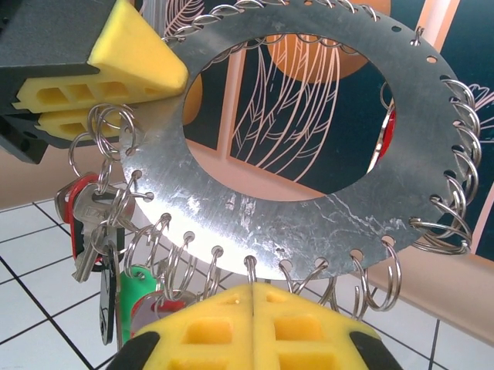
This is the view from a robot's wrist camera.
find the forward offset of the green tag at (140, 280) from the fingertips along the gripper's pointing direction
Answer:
0.028m.
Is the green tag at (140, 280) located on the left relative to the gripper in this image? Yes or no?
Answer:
Yes.
